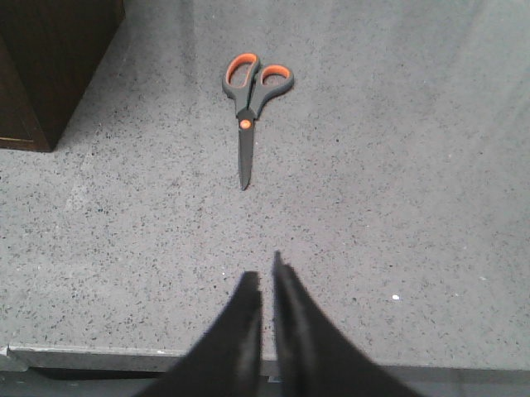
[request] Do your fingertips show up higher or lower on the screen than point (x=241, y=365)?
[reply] Higher.
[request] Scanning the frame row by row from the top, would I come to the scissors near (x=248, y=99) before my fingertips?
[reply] Yes.
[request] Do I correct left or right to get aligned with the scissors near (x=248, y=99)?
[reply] Left.
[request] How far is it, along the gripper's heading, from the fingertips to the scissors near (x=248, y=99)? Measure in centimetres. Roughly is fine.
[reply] 34 cm.
